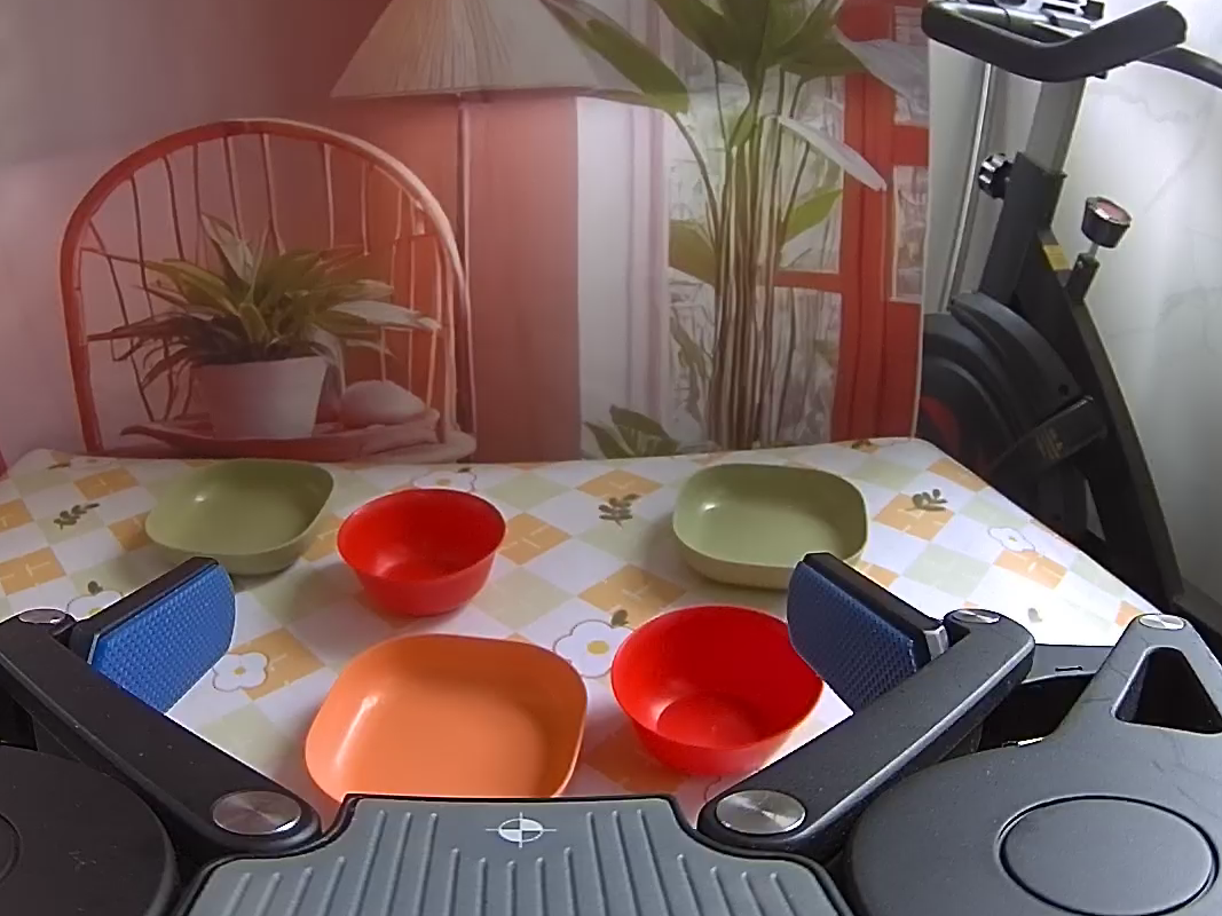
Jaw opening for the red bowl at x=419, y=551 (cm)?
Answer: 11.3 cm
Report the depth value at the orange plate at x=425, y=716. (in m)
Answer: 0.487 m
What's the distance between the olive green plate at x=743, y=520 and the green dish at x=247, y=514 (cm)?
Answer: 41.8 cm
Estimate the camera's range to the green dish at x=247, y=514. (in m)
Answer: 0.710 m
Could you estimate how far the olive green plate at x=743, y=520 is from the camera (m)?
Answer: 0.672 m
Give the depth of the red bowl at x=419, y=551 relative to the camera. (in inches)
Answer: 25.3 in
